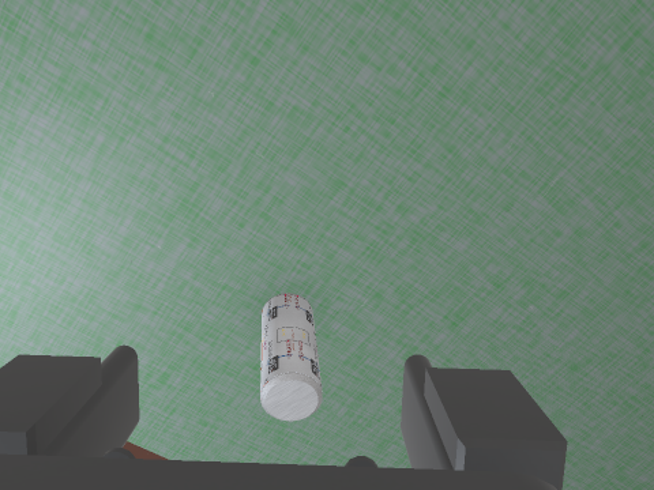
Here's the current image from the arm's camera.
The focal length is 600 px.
Checking: how far is the can located at (289, 358) from my camera right now?
Options: 52 cm | 27 cm
Answer:
52 cm
For this image, determine the depth of the point at (195, 117).
Options: 27 cm | 14 cm | 7 cm | 52 cm
Answer:
52 cm
What's the depth to the point at (518, 31)?
Options: 52 cm | 110 cm
Answer:
52 cm
Camera-wise, the point at (487, 238) or the point at (23, 30), which is closer?
Options: the point at (23, 30) | the point at (487, 238)
Answer:
the point at (23, 30)
I need to know if the point at (489, 119) is closer than 30 cm to the camera.
Options: No | Yes
Answer:
No
